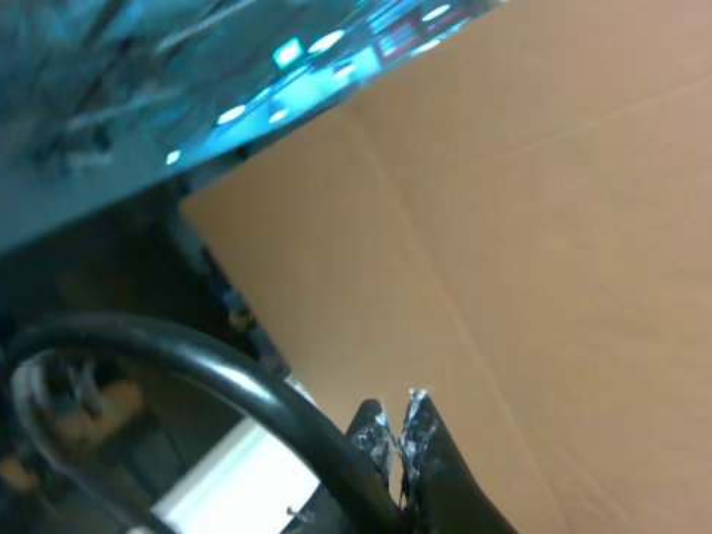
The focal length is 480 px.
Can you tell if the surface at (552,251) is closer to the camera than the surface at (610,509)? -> yes
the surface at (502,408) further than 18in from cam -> yes
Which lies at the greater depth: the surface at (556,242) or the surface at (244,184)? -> the surface at (244,184)
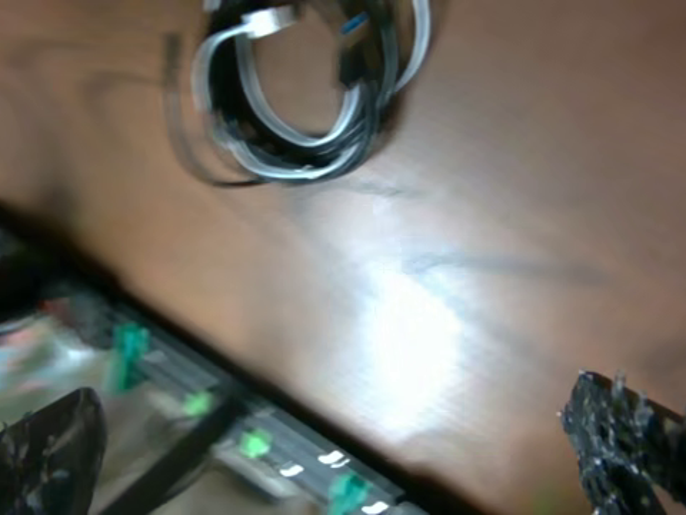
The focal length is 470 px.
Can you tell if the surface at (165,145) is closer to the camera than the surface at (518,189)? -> no
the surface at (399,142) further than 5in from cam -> yes
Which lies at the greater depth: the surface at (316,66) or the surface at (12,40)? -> the surface at (12,40)
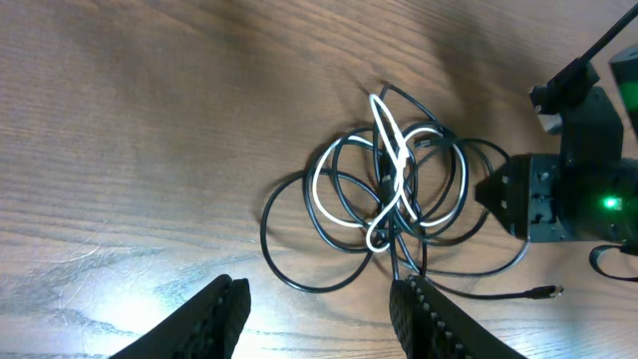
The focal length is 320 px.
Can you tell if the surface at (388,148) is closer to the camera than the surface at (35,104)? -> no
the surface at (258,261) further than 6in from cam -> yes
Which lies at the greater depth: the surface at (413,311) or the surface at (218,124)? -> the surface at (218,124)
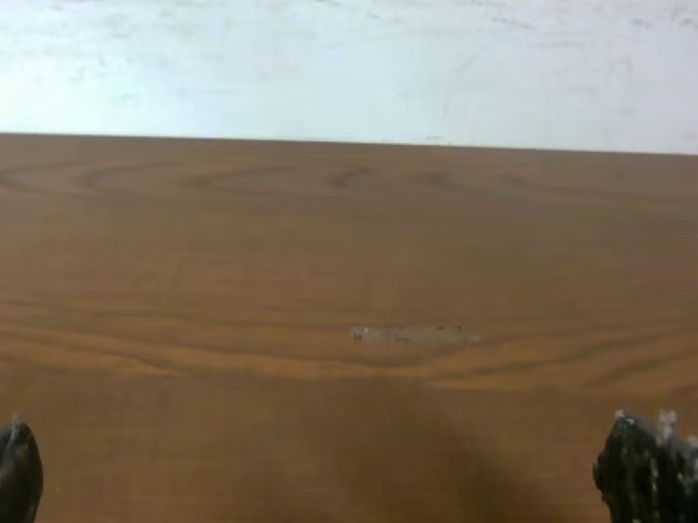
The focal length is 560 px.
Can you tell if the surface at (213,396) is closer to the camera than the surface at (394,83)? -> yes
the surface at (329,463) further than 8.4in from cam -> yes
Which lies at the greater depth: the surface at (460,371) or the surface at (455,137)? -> the surface at (455,137)
